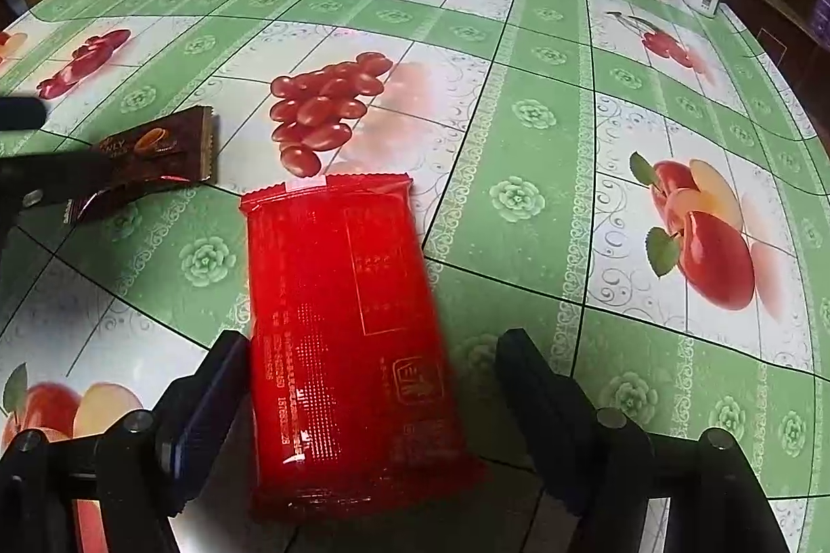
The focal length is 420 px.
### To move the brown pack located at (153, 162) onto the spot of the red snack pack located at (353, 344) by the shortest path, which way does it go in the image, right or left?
right

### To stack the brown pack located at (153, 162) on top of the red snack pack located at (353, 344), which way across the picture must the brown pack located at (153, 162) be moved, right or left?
right

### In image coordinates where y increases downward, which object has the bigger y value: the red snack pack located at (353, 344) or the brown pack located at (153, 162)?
the red snack pack

